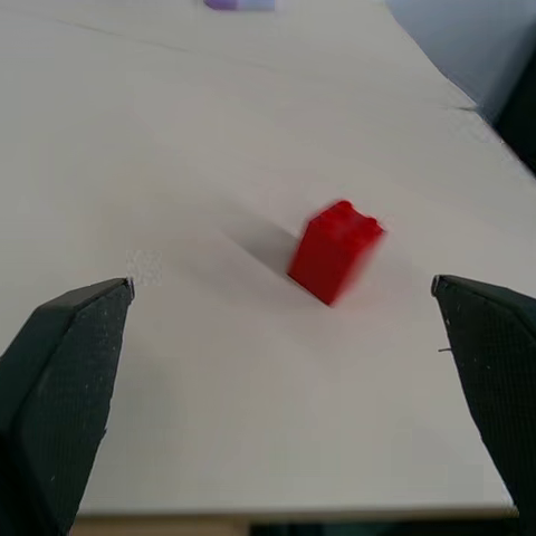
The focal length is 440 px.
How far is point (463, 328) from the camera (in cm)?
9.0
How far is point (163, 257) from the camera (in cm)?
22.2
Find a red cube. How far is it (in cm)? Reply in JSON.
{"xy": [334, 250], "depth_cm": 20.3}
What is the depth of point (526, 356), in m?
0.070
